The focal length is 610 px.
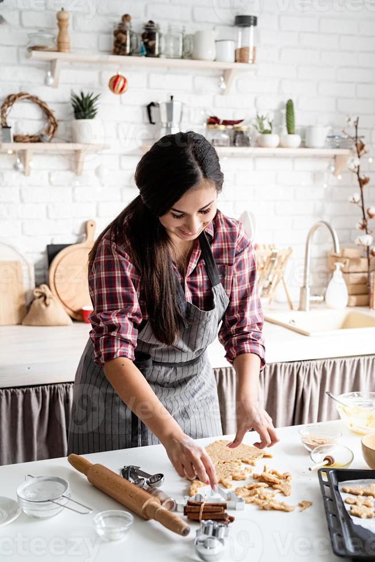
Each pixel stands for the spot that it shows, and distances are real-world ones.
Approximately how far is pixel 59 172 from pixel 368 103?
1.77m

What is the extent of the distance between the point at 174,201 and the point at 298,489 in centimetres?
71

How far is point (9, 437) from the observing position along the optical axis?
235 centimetres

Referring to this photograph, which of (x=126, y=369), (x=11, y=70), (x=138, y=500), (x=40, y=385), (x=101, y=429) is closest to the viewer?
(x=138, y=500)

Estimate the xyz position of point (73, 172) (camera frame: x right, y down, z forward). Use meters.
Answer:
(-0.56, -0.54, 3.00)

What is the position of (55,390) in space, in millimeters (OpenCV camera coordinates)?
(-510, 425, 2355)

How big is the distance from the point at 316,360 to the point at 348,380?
0.19 meters

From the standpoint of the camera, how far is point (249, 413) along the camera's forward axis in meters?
1.45

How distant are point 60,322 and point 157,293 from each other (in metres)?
1.37

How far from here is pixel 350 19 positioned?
331 centimetres

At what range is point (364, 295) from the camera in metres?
3.37

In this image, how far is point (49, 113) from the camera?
2.87 m

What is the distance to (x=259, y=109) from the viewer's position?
3.24 meters

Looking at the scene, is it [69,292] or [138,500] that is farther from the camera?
[69,292]

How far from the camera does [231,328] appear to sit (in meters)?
1.75

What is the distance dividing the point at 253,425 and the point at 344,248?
2.17 m

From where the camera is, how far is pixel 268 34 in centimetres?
318

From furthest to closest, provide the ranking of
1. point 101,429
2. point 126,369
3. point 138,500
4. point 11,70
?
point 11,70, point 101,429, point 126,369, point 138,500

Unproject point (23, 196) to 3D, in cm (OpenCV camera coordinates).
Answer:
(-79, -41, 294)

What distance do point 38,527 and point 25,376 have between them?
119 centimetres

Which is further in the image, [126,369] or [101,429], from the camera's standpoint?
[101,429]

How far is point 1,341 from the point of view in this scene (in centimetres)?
260
